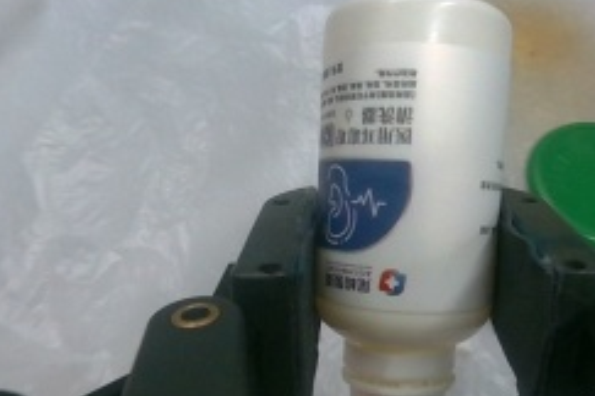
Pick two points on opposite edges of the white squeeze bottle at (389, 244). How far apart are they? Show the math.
True size ≈ 3.1 cm
Edges: (319, 241), (493, 249)
Apparent size = √((493 - 319)² + (249 - 241)²) = 174 px
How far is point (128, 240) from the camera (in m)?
0.16
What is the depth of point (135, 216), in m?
0.17
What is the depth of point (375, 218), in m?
0.09
